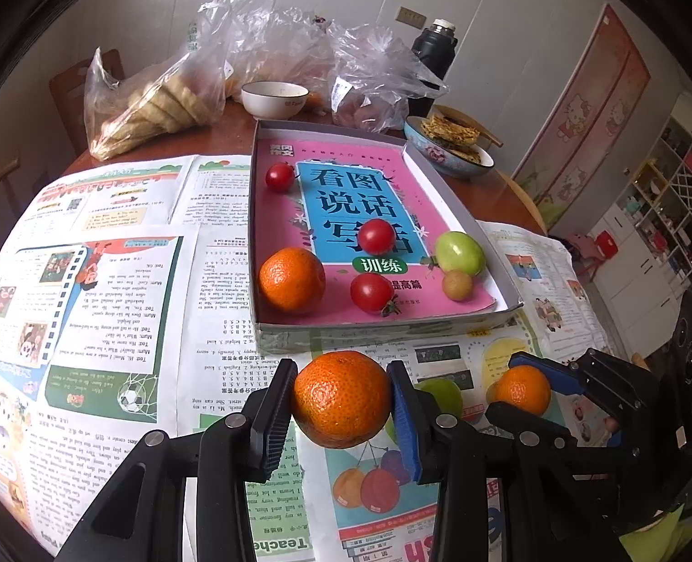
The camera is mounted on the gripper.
<question>quick q: the spot at pixel column 356, row 255 farther from cam than the spot at pixel column 215, row 438? (yes/no)</question>
<answer>Yes</answer>
<question>Tell me: the spot at pixel column 410, row 112 or the spot at pixel column 345, row 313, which is nearer the camera?</question>
<answer>spot at pixel column 345, row 313</answer>
<question>Estimate the distance between the camera and the spot at pixel column 526, row 194. In cm, please. Number only.</question>
<answer>59.5</answer>
<question>Estimate the distance between the camera and the spot at pixel column 361, row 91. In cm, please. Number only.</question>
<answer>38.7</answer>
<question>need distance the spot at pixel column 410, row 112 to the spot at pixel column 345, row 313
In cm, please. Number only.</question>
<answer>60.0</answer>
<question>Please report the distance between the lens and the spot at pixel column 320, row 131. In cm, please. Number only.</question>
<answer>34.9</answer>
<question>need distance the spot at pixel column 361, row 91 to the spot at pixel column 526, row 194
In cm, please. Number only.</question>
<answer>49.4</answer>
